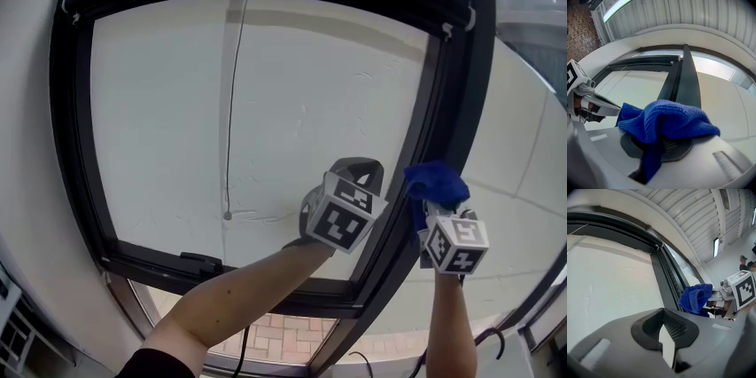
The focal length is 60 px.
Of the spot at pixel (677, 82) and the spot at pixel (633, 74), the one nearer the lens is the spot at pixel (677, 82).
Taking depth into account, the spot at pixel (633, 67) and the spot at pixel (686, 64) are 0.39 m apart.
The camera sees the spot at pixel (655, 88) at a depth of 0.30 m.
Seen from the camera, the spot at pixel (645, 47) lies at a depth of 0.97 m.
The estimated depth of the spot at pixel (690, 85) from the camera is 0.15 m.
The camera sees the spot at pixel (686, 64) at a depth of 0.22 m.
